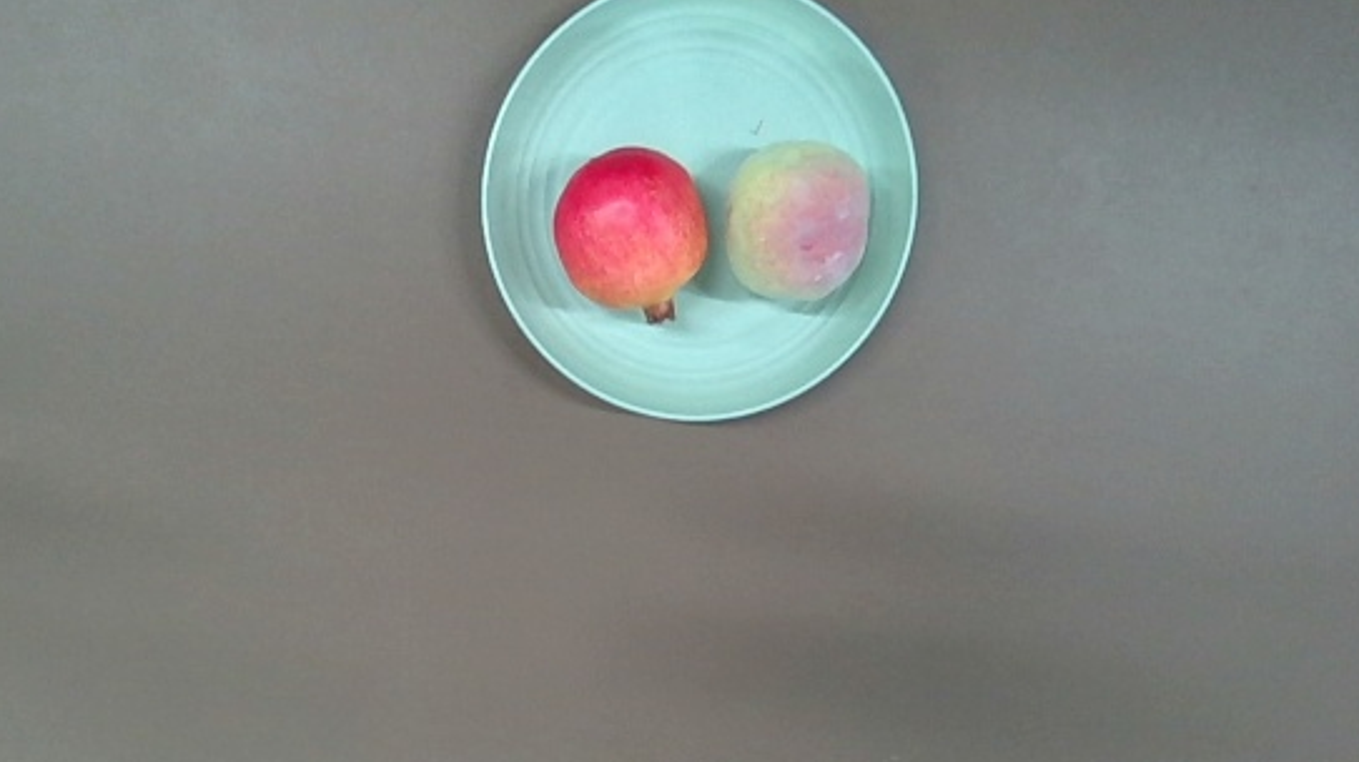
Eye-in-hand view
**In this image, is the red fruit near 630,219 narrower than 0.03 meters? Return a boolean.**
False

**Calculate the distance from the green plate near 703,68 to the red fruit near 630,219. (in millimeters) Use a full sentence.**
Taking depth into account, the green plate near 703,68 and the red fruit near 630,219 are 114 millimeters apart.

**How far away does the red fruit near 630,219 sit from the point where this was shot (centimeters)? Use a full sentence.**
Looking through the camera, the red fruit near 630,219 is about 45.1 centimeters away.

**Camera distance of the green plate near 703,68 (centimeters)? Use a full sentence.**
From the lens, the green plate near 703,68 is about 50.5 centimeters away.

